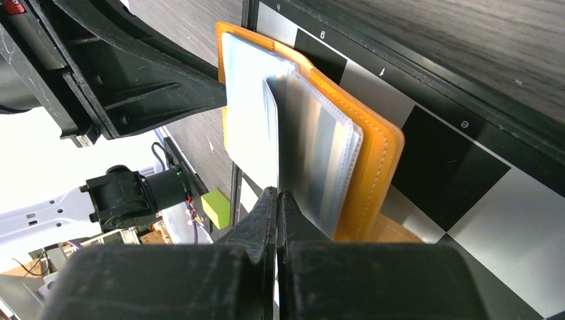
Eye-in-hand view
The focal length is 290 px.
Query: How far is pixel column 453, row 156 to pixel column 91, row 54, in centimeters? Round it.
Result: approx 19 cm
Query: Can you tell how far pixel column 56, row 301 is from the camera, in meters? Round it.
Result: It's about 0.03 m away.
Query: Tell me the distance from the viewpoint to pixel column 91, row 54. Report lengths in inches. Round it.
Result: I'd estimate 6 in.
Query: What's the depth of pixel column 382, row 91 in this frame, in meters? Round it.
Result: Estimated at 0.11 m.
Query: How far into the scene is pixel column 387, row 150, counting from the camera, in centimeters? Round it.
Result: 9 cm from the camera.
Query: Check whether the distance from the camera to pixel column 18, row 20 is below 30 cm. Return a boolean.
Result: true
